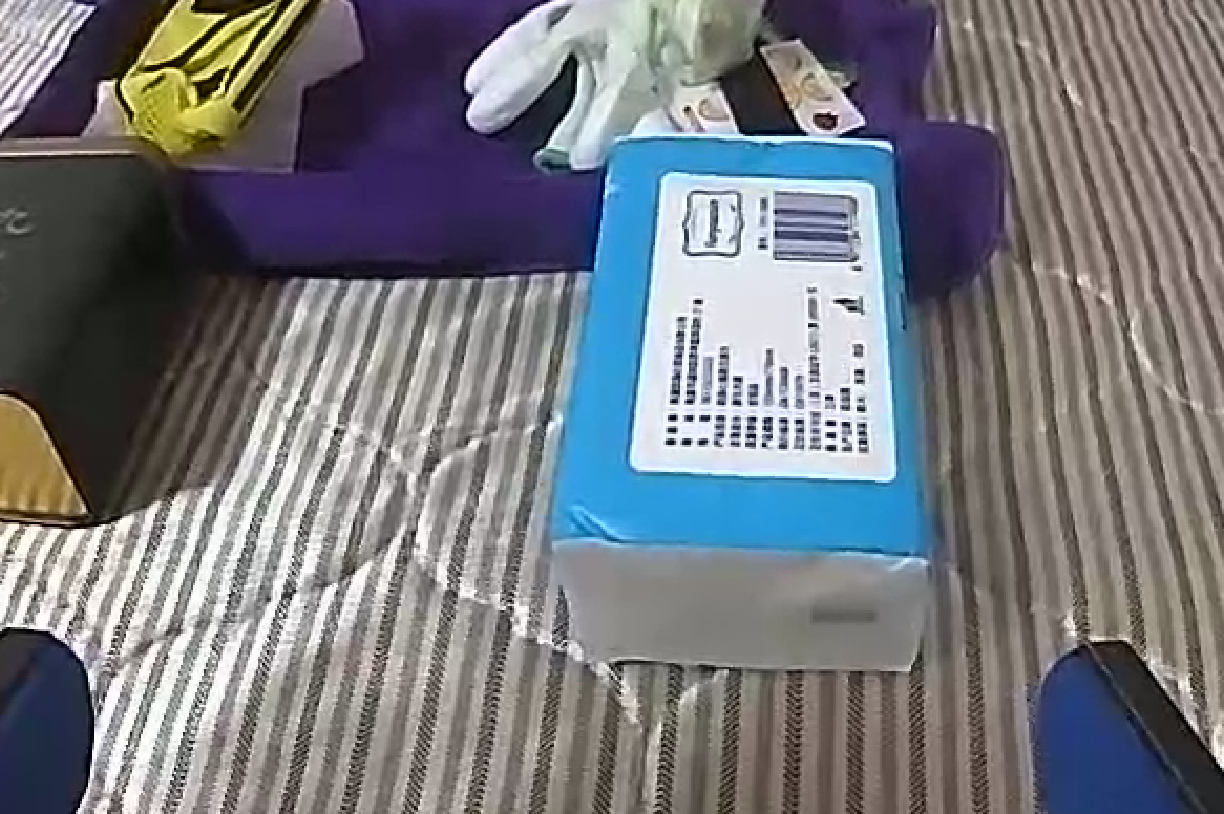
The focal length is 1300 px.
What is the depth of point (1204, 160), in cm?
47.2
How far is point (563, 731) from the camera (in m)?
0.323
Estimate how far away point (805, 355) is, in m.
0.330
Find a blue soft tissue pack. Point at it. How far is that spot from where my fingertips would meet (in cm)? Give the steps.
Where the fingertips would meet: at (578, 649), depth: about 12.9 cm
Blue soft tissue pack: at (761, 380), depth: about 32.5 cm
Ahead = object depth - fingertip depth = 32.5 - 12.9 = 19.6 cm
Right of the fingertips: about 4.8 cm
Down from the fingertips: about -1.4 cm
Total distance = sqrt(ahead^2 + right^2 + down^2) = sqrt(19.6^2 + 4.8^2 + (-1.4)^2) = 20.2 cm
